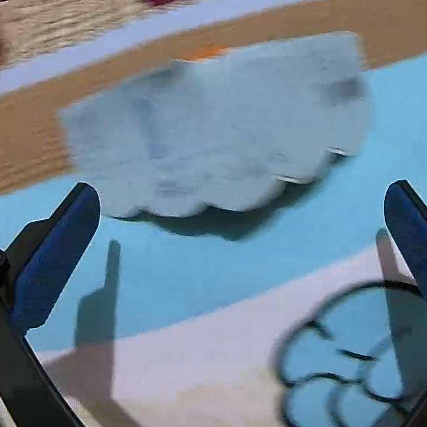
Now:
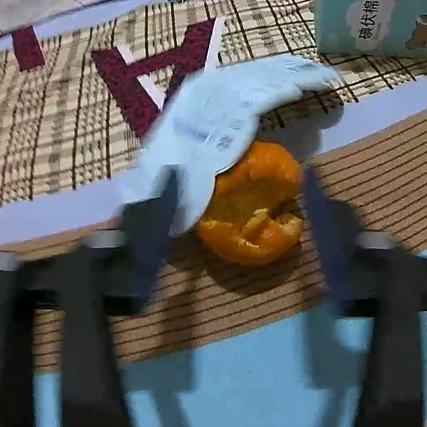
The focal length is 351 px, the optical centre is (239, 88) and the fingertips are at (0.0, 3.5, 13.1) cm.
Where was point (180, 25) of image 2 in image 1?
out of view
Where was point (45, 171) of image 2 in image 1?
[66, 32]
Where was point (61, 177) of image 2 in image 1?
[81, 34]
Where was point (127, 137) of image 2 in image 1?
[137, 4]
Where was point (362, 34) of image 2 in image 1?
out of view
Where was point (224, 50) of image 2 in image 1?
out of view
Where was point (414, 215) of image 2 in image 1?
[377, 45]
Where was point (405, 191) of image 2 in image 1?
[368, 29]
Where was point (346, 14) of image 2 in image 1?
out of view
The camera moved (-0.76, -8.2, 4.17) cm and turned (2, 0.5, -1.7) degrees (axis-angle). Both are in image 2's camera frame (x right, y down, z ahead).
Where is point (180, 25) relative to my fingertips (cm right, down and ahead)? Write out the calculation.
Match in image 1: out of view, so can't triangulate
Estimated depth ≈ 26.3 cm
Right of the camera ≈ -4.5 cm
Down from the camera ≈ -4.9 cm
Offset = (right, down, depth) - fingertips = (-4.5, -4.9, 26.3) - (0.0, 3.5, 13.1) = (-4.5, -8.4, 13.2) cm
Would the fingertips close on that exact spot? no
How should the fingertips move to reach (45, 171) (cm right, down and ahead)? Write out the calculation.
Match in image 1: (66, 32)
Lens distortion: too large to triangulate
Estimated depth ≈ 17.6 cm
Right of the camera ≈ -11.2 cm
Down from the camera ≈ 4.8 cm
Offset = (right, down, depth) - fingertips = (-11.2, 4.8, 17.6) - (0.0, 3.5, 13.1) = (-11.2, 1.3, 4.5) cm
Would the fingertips close on that exact spot? no
